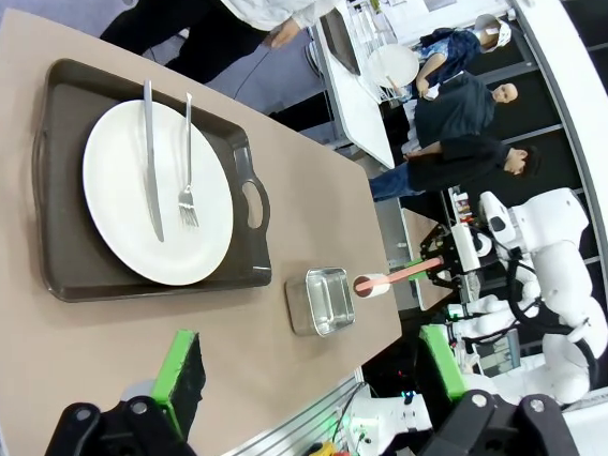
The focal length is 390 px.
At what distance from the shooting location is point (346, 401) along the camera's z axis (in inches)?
43.12

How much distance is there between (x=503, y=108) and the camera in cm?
383.4

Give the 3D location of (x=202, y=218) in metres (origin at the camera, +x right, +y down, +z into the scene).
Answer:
(-0.146, -0.013, 0.546)

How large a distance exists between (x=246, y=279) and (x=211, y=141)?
0.234 meters

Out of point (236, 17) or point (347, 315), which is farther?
point (236, 17)

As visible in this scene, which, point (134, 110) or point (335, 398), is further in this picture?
point (335, 398)

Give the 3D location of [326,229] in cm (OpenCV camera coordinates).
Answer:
(5.4, 0.4, 93.5)

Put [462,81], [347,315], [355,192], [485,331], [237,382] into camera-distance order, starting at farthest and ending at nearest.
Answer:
1. [462,81]
2. [485,331]
3. [355,192]
4. [347,315]
5. [237,382]

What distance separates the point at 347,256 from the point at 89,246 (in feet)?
2.333

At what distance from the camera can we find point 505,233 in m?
0.599

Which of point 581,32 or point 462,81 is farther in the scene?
point 581,32

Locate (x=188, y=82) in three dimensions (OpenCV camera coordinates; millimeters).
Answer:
(-197, -247, 612)

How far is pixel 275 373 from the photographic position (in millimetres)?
617

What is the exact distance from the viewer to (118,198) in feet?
1.394

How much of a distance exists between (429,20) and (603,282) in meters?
3.469

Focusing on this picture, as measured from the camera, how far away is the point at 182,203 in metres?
0.522

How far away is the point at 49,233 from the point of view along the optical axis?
0.344m

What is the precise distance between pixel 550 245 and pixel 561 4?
4484 millimetres

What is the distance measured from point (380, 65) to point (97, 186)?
6.433ft

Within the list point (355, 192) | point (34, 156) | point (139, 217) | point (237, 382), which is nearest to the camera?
point (34, 156)

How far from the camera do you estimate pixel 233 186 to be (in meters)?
0.646

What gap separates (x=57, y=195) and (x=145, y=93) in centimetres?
19.0

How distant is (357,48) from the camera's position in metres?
1.795
